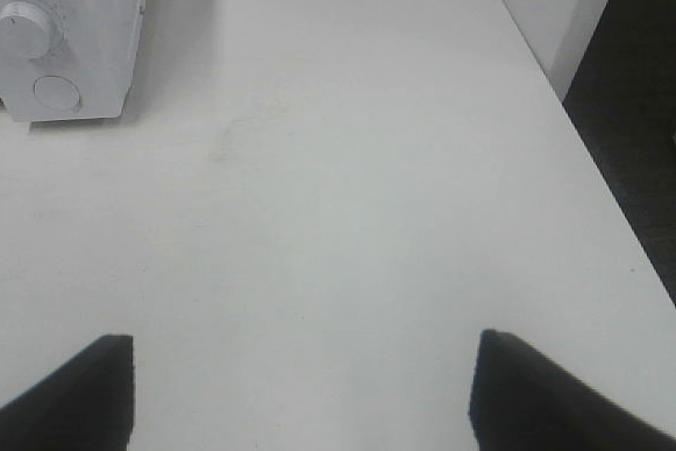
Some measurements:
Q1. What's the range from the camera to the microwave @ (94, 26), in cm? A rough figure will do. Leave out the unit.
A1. 44

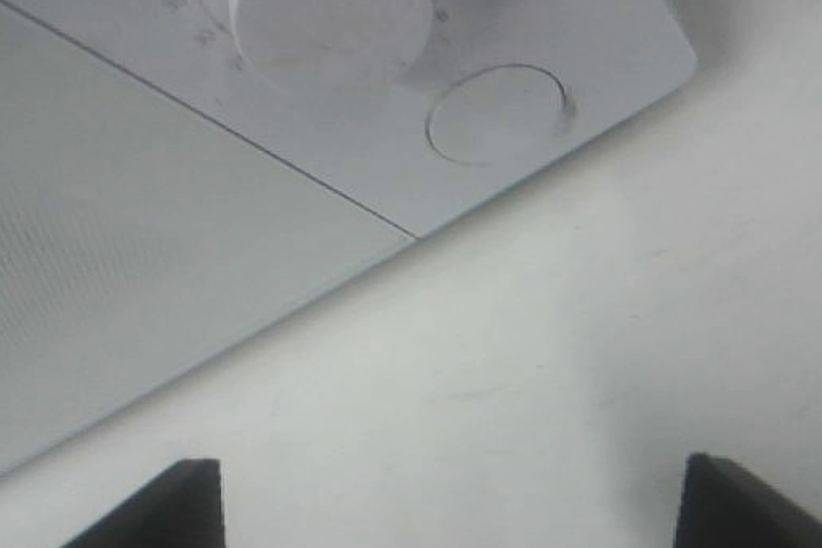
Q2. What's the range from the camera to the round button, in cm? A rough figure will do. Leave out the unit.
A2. 20

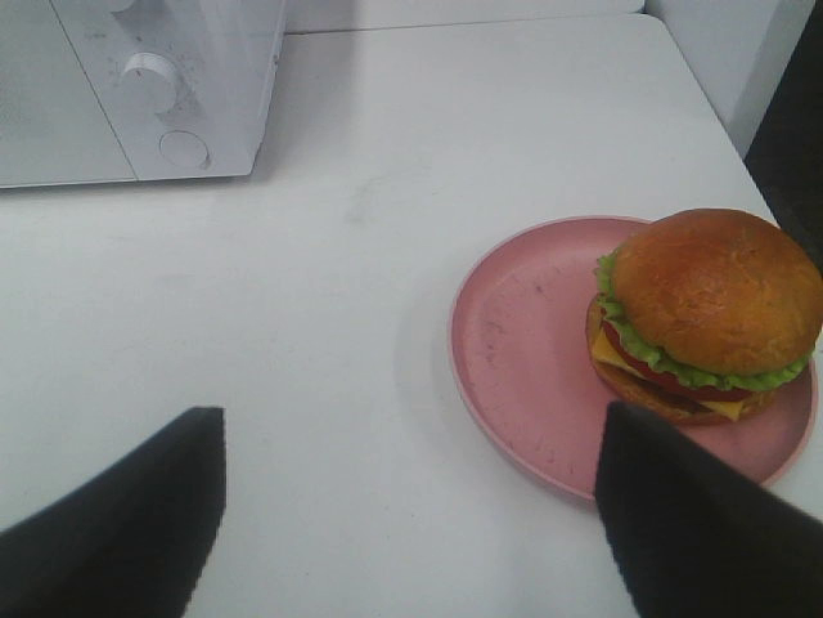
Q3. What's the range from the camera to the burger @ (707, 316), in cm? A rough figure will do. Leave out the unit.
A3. 31

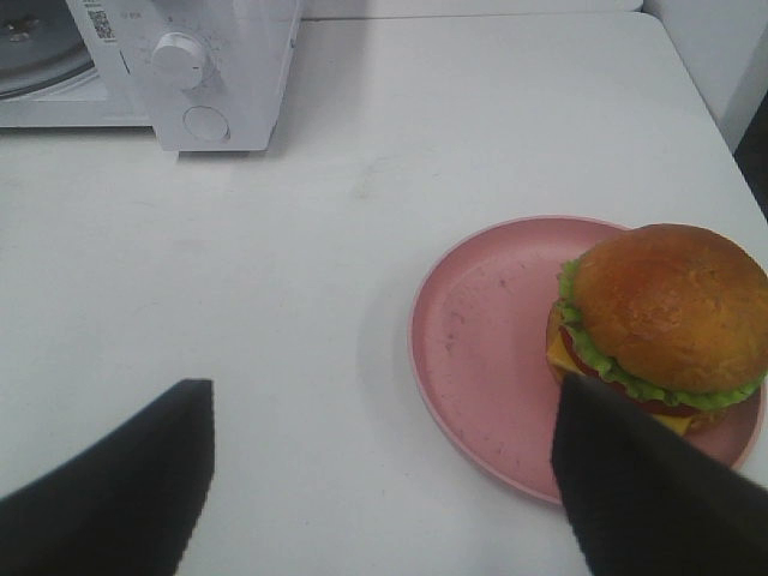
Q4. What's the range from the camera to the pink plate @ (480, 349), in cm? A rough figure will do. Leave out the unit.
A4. 40

